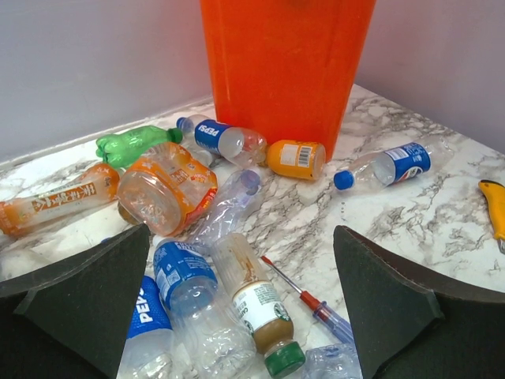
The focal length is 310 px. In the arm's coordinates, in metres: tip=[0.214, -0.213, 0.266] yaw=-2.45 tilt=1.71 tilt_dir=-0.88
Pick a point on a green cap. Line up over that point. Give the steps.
Green cap: at (285, 360)
Spot straight below the gripper: below the image
Error right in the image ≈ 0.040 m
Error up in the image ≈ 0.015 m
Image right, in the arm's axes = (cos(yaw), sin(yaw)) = (cos(-2.45), sin(-2.45)) = (-0.770, -0.638)
Image up, in the arm's axes = (-sin(yaw), cos(yaw)) = (0.638, -0.770)
Move = error right · image right + error up · image up = 0.040 · (-0.770, -0.638) + 0.015 · (0.638, -0.770) = (-0.021, -0.037) m
Target = tip + move = (0.214, -0.213) + (-0.021, -0.037) = (0.193, -0.250) m
Length of the move = √((-0.021)² + (-0.037)²) = 0.043 m
Lined up before the move (within 0.02 m)? 0.043 ≥ 0.02, so no
